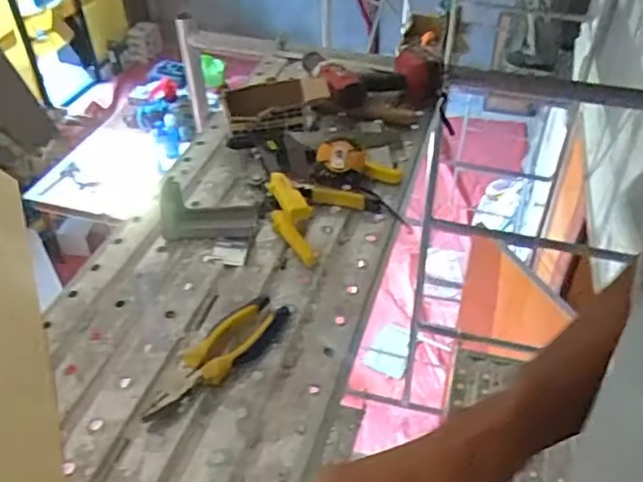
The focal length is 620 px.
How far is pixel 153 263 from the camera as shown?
32.96 inches

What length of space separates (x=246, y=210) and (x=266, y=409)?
1.067 ft

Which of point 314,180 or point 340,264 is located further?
point 314,180

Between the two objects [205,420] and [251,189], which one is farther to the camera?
[251,189]

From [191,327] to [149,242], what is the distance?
0.177 metres

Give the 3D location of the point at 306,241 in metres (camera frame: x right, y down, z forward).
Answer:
(-0.020, 0.000, 0.850)

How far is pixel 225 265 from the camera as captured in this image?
2.743 feet

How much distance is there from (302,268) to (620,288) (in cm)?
45.5

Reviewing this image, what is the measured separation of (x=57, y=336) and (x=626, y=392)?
0.648 metres

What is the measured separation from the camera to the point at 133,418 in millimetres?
659

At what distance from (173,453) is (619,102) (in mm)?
1040

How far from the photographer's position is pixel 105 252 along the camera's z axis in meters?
0.842

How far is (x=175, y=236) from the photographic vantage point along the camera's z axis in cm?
85.6

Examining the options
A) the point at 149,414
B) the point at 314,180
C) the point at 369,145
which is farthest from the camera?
the point at 369,145

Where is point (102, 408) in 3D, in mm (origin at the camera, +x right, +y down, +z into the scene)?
(-232, 178, 672)

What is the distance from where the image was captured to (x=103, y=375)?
70.5cm

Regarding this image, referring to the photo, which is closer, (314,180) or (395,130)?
(314,180)

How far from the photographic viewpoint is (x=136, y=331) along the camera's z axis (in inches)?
29.36

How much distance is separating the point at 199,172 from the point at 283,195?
0.576 feet

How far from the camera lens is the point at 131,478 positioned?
61.5 cm

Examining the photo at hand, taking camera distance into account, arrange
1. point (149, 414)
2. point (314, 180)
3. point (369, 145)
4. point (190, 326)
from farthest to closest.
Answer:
1. point (369, 145)
2. point (314, 180)
3. point (190, 326)
4. point (149, 414)

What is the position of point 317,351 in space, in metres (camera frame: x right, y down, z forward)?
(-0.005, 0.129, 0.721)

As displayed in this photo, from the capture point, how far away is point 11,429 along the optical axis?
1.973ft
